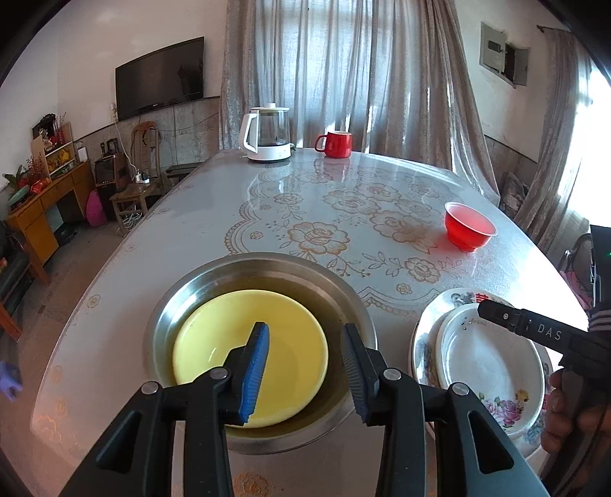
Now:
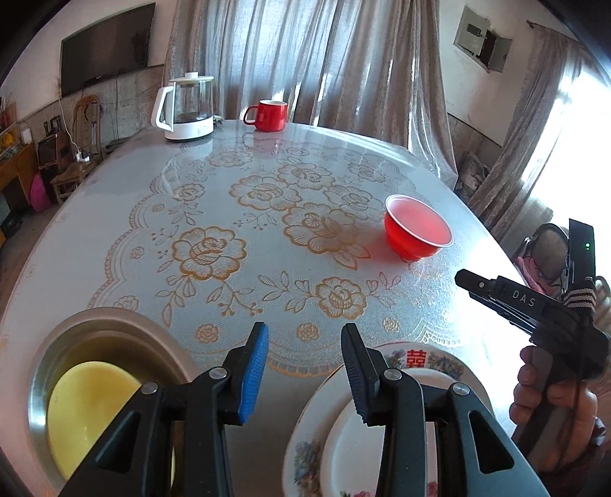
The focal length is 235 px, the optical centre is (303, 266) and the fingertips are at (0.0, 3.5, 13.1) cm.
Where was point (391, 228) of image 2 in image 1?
[451, 224]
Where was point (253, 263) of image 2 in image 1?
[356, 246]
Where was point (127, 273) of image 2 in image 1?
[252, 248]
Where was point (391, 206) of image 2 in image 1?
[449, 208]
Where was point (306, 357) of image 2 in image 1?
[406, 303]
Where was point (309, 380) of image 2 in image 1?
[411, 317]
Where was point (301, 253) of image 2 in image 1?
[389, 241]
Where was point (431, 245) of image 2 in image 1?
[483, 234]
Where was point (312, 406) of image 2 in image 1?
[420, 327]
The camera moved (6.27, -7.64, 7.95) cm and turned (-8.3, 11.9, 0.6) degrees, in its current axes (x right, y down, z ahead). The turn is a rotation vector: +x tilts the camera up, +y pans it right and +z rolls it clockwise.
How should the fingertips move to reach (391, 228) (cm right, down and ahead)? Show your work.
In image 1: (451, 224)
Lens distortion: too large to triangulate
Depth ~ 29.9 cm
Right of the camera ~ 11.9 cm
Down from the camera ~ -5.2 cm
Offset = (right, down, depth) - fingertips = (11.9, -5.2, 29.9) - (0.0, 3.5, 13.1) = (11.9, -8.7, 16.8) cm
Between the fingers? no
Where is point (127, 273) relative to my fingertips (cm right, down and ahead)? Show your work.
In image 1: (252, 248)
Lens distortion: too large to triangulate
Depth ~ 21.2 cm
Right of the camera ~ -20.0 cm
Down from the camera ~ 0.8 cm
Offset = (right, down, depth) - fingertips = (-20.0, 0.8, 21.2) - (0.0, 3.5, 13.1) = (-20.0, -2.7, 8.1) cm
Between the fingers? no
